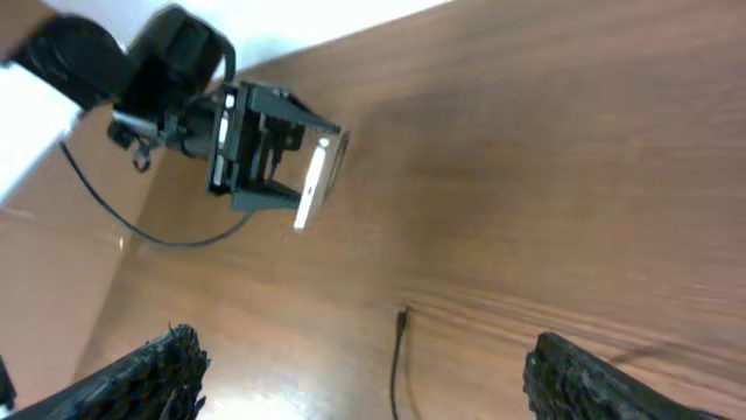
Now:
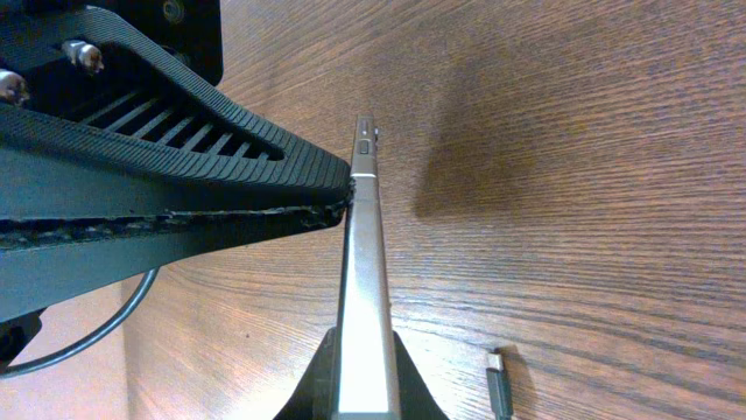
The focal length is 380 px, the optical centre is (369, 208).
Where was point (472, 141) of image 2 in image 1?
[418, 218]
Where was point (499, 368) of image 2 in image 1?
[403, 311]
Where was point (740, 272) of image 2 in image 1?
[486, 278]
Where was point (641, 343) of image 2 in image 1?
[455, 301]
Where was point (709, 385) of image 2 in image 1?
[470, 315]
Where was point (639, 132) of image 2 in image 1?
[472, 229]
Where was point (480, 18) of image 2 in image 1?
[435, 172]
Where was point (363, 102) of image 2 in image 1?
[376, 187]
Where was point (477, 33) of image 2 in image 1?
[432, 177]
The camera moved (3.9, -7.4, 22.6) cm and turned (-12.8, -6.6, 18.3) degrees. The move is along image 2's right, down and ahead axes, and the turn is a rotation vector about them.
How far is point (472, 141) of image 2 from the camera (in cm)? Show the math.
Match in image 1: (418, 218)
Lens distortion: small
Corrected for the turn = (418, 218) rotated by (12.8, 6.6, -18.3) degrees = (451, 109)
Disparity in y = 109 - 141 = -32 px
Pixels from centre = 109 - 208 = -99 px
Depth = (focal length * move down - pixels from centre * move ahead) / disparity = (380 * (-7.4) - (-99) * 22.6) / (-32) = (-2812 - (-2237.4)) / (-32) = -574.6 / (-32) = 18.0 cm
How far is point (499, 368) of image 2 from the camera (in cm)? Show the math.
Match in image 1: (403, 311)
Lens distortion: small
Corrected for the turn = (403, 311) rotated by (12.8, 6.6, -18.3) degrees = (463, 204)
Disparity in y = 204 - 368 = -164 px
Pixels from centre = 204 - 208 = -4 px
Depth = (focal length * move down - pixels from centre * move ahead) / disparity = (380 * (-7.4) - (-4) * 22.6) / (-164) = (-2812 - (-90.4)) / (-164) = -2721.6 / (-164) = 16.6 cm
